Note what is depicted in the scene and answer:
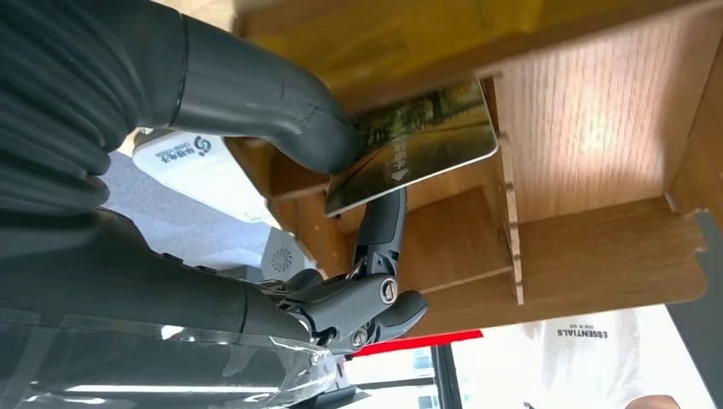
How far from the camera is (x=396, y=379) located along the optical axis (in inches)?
129.55

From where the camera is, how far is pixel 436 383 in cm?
315.1

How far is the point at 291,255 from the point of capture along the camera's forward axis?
4.381 feet

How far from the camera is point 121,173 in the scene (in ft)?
5.385

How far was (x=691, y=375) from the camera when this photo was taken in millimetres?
646

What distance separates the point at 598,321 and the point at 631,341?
0.059m

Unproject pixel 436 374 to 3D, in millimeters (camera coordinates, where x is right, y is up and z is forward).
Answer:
(656, -1432, 3171)

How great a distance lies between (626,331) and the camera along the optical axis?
687mm

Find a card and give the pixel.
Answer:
(413,145)

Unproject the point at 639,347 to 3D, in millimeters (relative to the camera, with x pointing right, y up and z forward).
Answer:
(518, -256, 675)

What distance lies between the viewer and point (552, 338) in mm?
735

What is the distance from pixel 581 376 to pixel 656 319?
6.73 inches

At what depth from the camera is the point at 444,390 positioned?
308.3 centimetres
